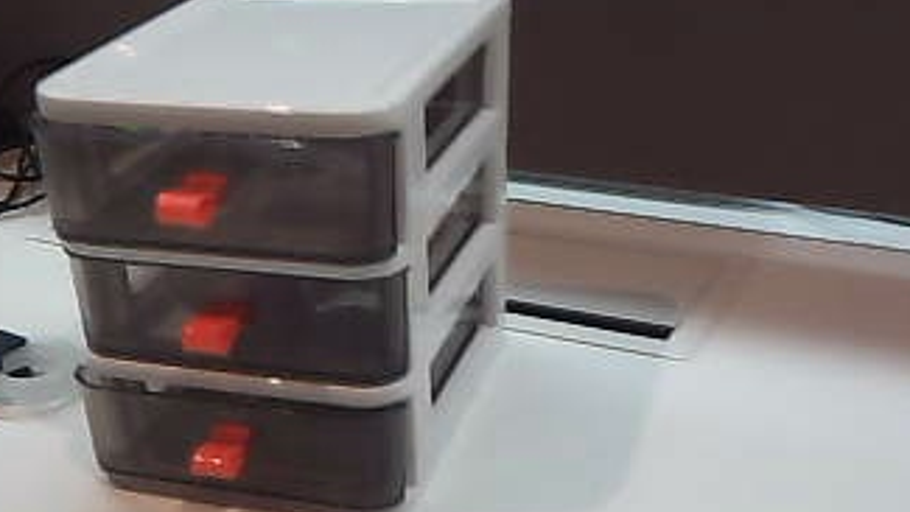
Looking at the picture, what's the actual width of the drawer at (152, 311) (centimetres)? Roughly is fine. 4
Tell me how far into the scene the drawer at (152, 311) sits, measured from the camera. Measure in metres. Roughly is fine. 0.46
